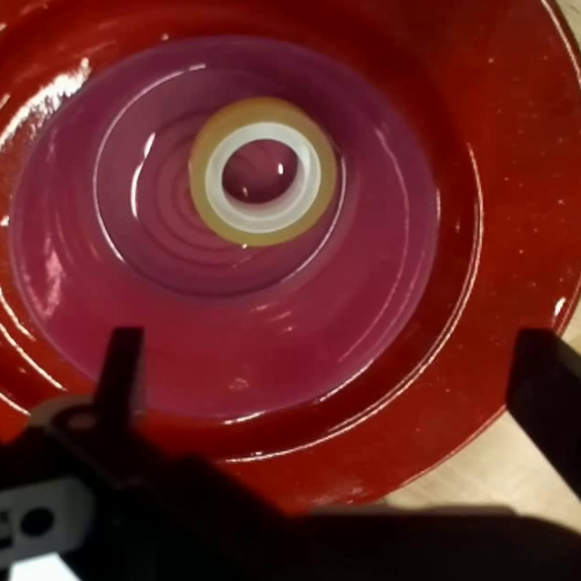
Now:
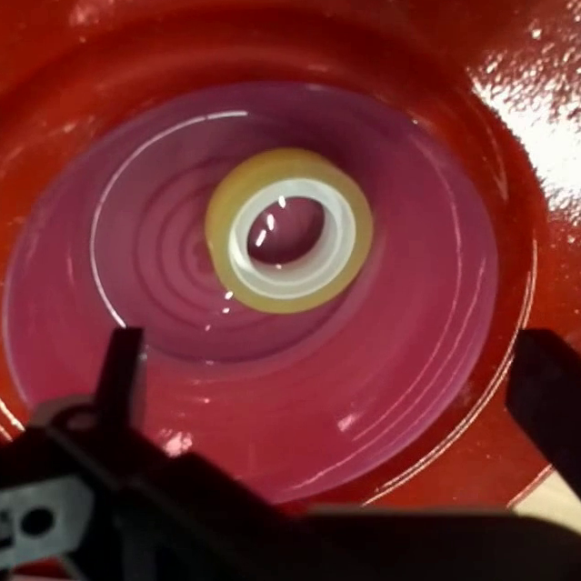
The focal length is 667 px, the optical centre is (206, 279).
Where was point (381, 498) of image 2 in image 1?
[348, 431]
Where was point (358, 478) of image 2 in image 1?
[328, 408]
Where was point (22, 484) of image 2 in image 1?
on the gripper
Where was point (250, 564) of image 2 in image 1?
on the gripper
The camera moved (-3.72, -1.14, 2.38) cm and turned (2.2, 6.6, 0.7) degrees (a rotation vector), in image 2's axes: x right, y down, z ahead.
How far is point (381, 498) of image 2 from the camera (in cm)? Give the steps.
Same point in image 1: (348, 431)
Lens distortion: small
Without the rotation = (348, 431) rotated by (-2.2, -6.6, -0.7) degrees = (272, 454)
Shift in x = 272 - 381 = -109 px
Pixels from centre = 272 - 206 = 66 px
Depth = (focal length × move right - pixels from centre × move ahead) / shift = (667 × (-3.72) - 66 × 2.38) / (-109) = (-2481.24 - 157.08) / (-109) = -2638.32 / (-109) = 24.2 cm
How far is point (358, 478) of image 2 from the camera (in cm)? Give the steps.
Same point in image 1: (328, 408)
Lens distortion: small
Without the rotation = (328, 408) rotated by (-2.2, -6.6, -0.7) degrees = (252, 432)
Shift in x = 252 - 358 = -106 px
Pixels from centre = 252 - 206 = 46 px
Depth = (focal length × move right - pixels from centre × move ahead) / shift = (667 × (-3.72) - 46 × 2.38) / (-106) = (-2481.24 - 109.48) / (-106) = -2590.72 / (-106) = 24.4 cm
